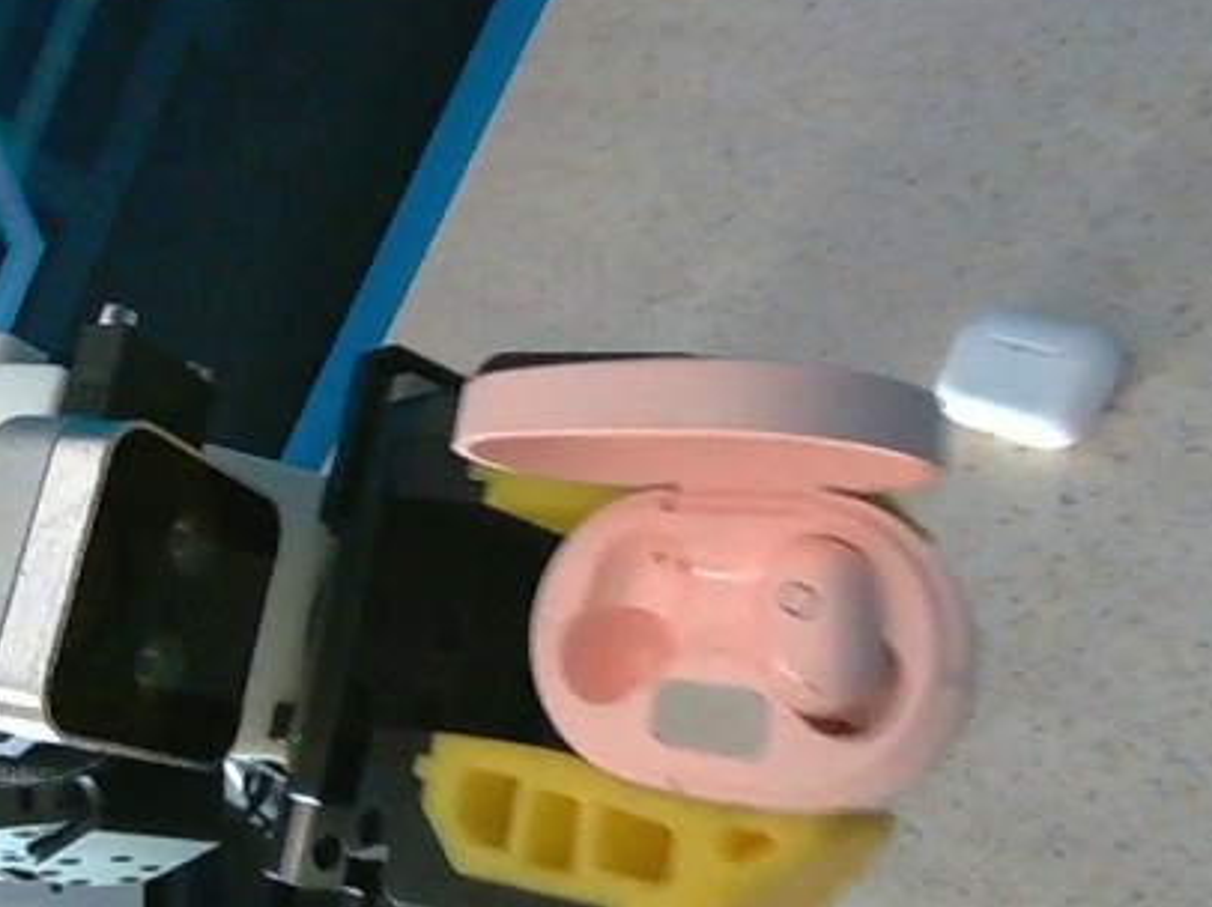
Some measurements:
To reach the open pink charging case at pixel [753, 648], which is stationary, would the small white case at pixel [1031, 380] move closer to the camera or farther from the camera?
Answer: closer
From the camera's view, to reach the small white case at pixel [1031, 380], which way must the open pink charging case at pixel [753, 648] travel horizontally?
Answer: right
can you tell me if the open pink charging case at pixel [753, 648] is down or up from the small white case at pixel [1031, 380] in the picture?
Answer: down
